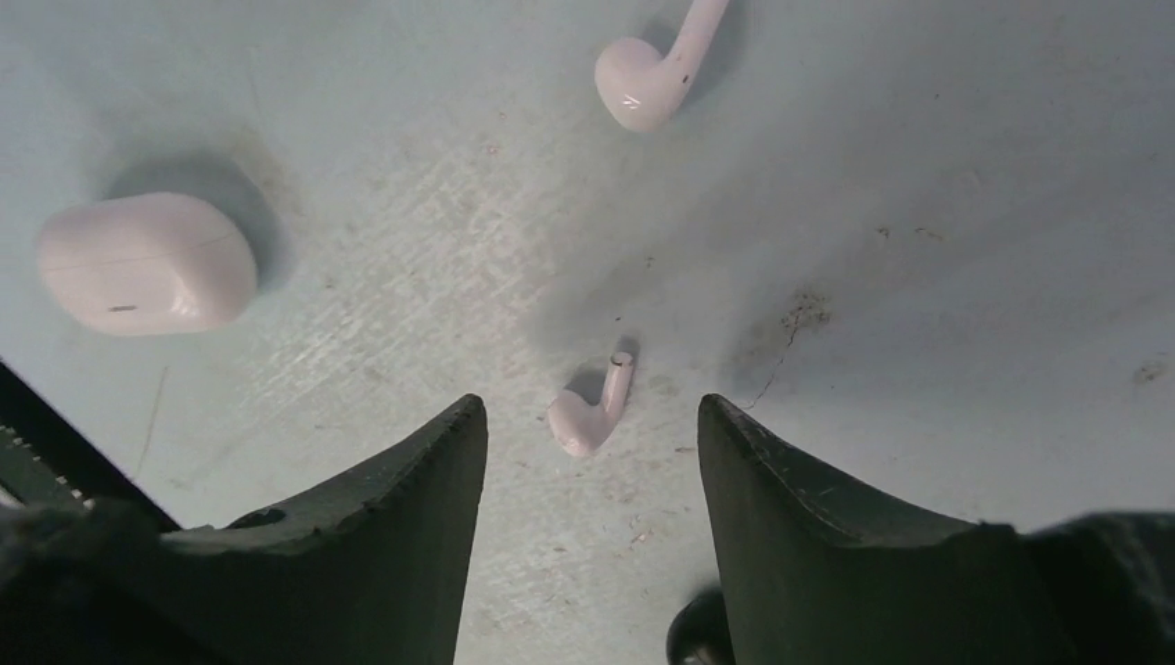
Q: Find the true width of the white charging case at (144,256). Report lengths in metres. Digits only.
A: 0.040
